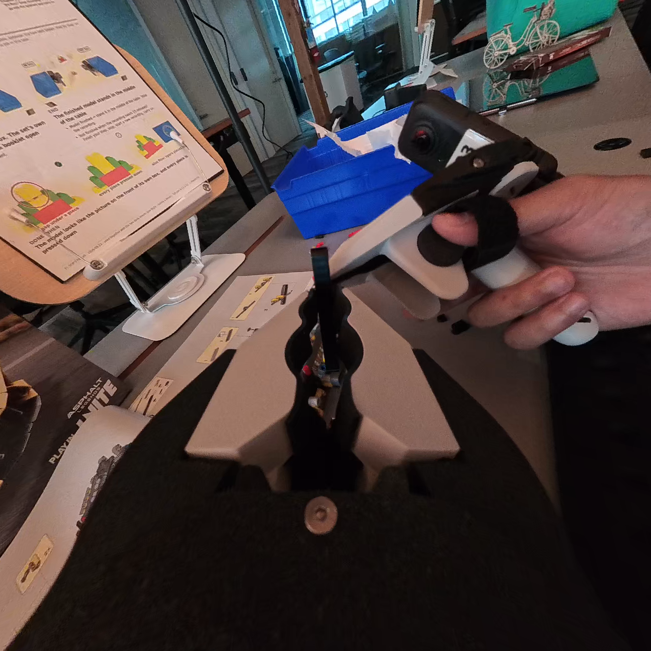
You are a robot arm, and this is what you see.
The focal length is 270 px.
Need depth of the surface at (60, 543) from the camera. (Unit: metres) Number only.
0.232
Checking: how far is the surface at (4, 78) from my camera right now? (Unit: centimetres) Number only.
30.9
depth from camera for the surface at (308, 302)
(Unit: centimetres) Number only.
12.4
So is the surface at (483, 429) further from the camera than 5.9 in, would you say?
no
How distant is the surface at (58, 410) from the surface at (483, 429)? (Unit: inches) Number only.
15.8
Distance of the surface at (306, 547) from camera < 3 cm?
no
